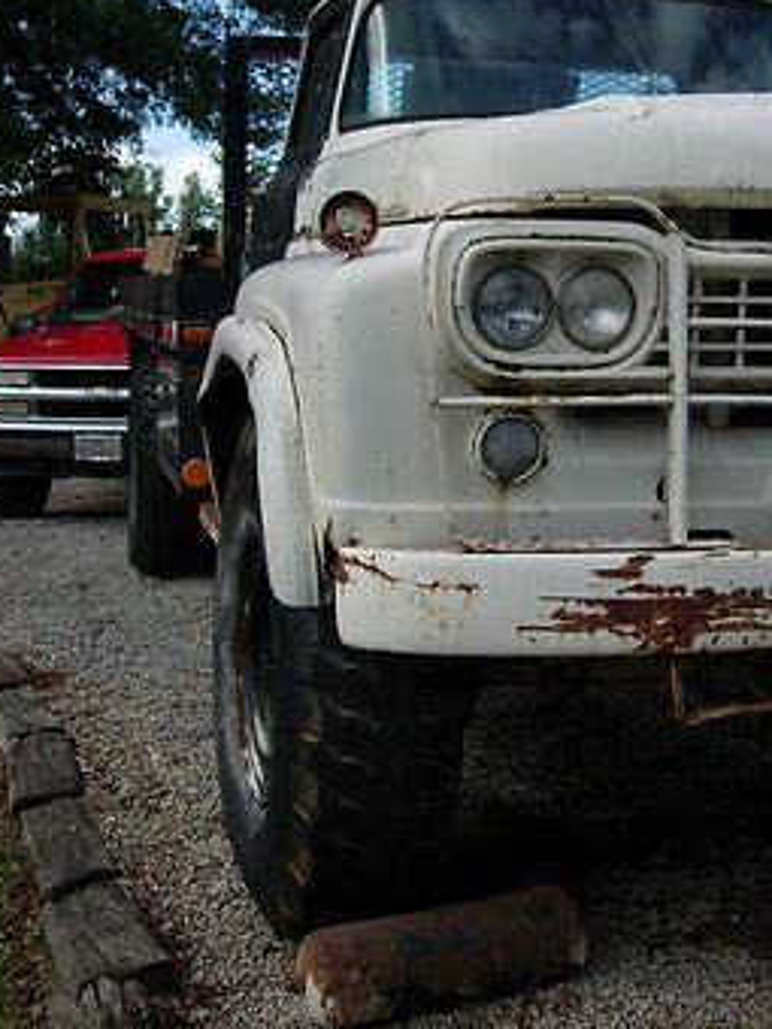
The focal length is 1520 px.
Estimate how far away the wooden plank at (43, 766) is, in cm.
433.4
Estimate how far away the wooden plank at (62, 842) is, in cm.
370.6
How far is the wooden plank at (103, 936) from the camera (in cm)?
321.9
